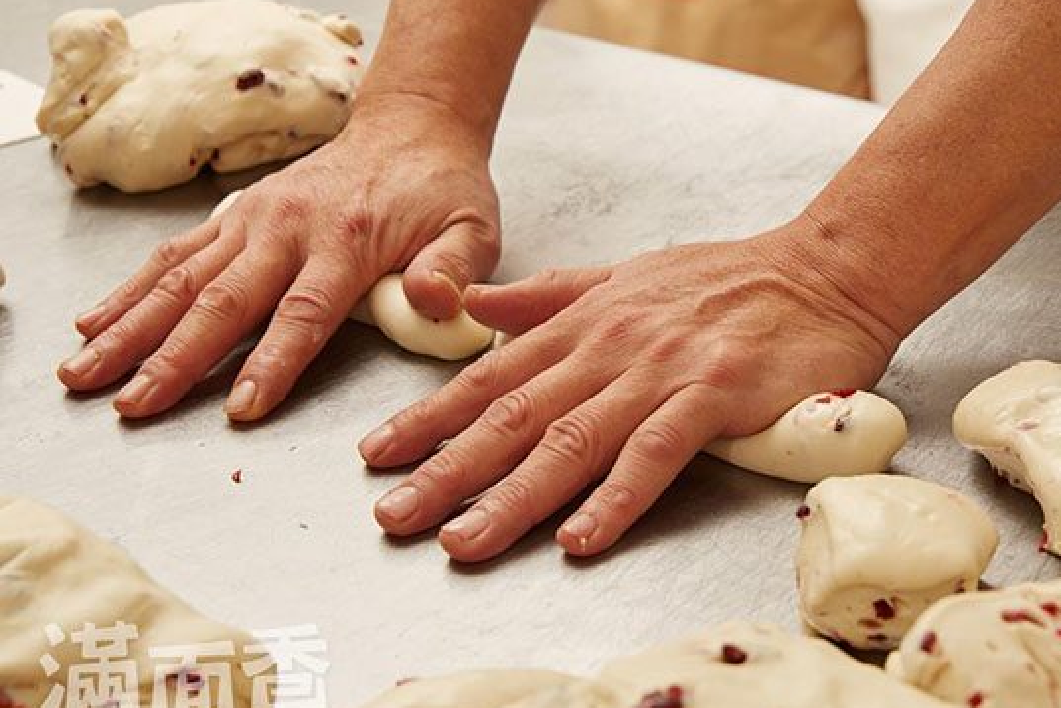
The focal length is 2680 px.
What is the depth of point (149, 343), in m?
1.213
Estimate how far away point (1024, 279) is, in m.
1.257
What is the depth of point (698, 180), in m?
1.364
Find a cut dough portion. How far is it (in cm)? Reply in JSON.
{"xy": [194, 89], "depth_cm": 134.0}
